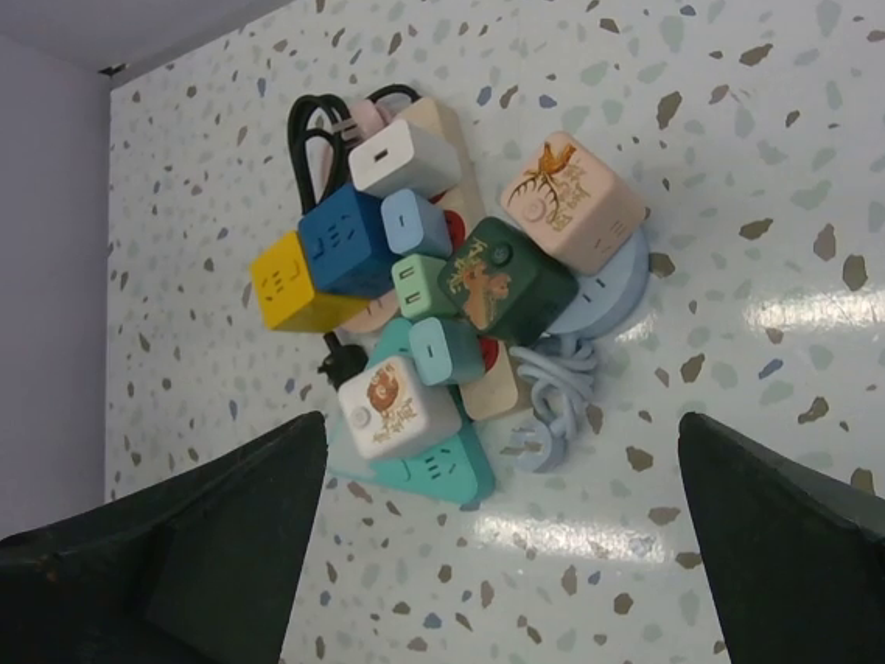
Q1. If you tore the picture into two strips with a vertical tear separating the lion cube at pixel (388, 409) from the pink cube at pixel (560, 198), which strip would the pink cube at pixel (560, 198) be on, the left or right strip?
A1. right

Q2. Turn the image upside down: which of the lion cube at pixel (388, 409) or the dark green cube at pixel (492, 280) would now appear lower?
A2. the dark green cube

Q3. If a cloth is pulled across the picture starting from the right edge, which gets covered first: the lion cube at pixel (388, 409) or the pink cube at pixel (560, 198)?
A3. the pink cube

